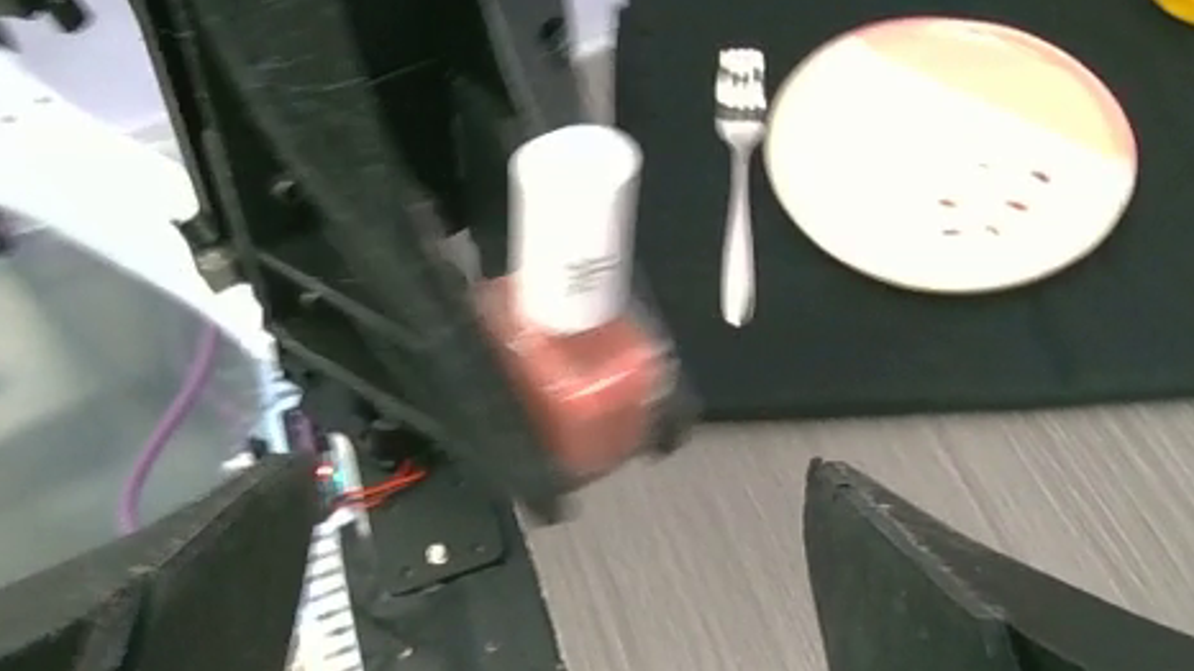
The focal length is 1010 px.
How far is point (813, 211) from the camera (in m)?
0.59
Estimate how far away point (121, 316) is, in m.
0.65
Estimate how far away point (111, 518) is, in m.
0.58
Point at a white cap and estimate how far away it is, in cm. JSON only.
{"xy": [577, 172], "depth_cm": 14.6}
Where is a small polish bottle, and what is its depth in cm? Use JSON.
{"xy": [588, 364], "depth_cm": 17.0}
